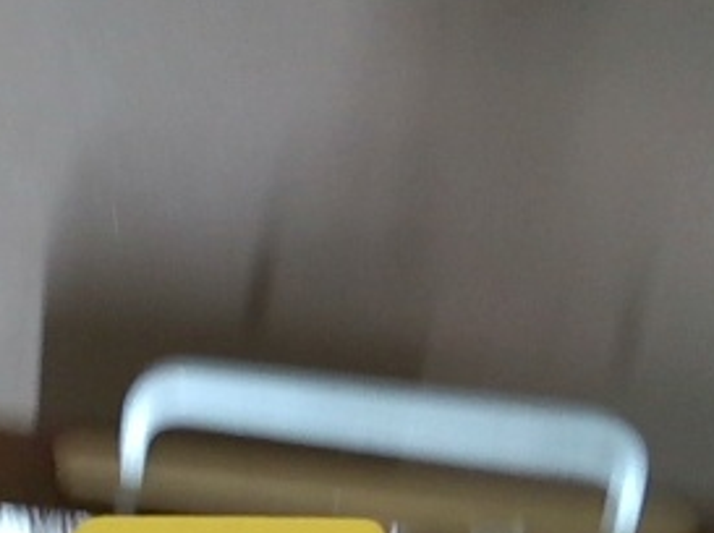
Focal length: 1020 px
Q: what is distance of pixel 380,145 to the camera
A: 443 mm
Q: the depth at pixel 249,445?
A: 321 mm
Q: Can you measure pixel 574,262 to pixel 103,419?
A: 228 mm
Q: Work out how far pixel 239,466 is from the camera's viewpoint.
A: 320 mm
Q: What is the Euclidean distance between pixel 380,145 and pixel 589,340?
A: 133 mm
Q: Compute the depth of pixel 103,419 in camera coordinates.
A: 467 mm
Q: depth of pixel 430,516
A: 319 mm
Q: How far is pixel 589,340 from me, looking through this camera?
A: 472 mm
